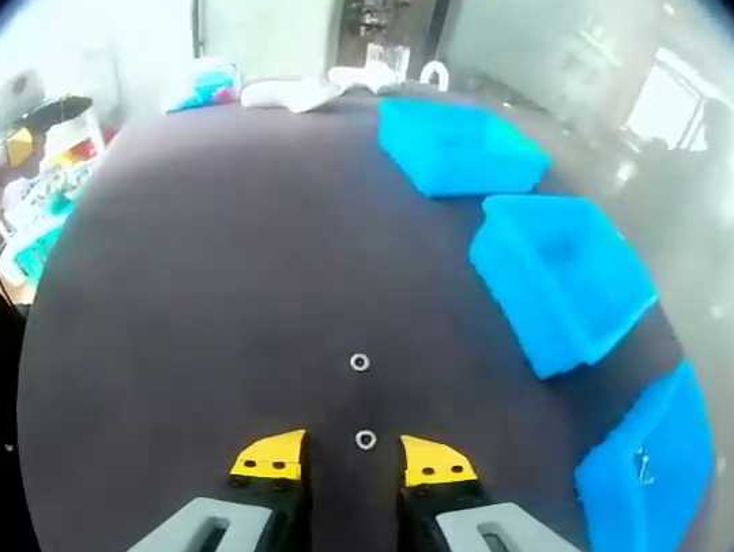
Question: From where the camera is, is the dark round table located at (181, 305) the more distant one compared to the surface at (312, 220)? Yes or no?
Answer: no

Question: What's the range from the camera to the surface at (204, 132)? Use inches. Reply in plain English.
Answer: The surface at (204, 132) sits 11.1 inches from the camera.

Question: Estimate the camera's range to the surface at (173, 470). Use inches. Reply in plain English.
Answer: The camera sees the surface at (173, 470) at a depth of 3.7 inches.

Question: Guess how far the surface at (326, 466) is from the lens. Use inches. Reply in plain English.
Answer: The camera sees the surface at (326, 466) at a depth of 4.4 inches.

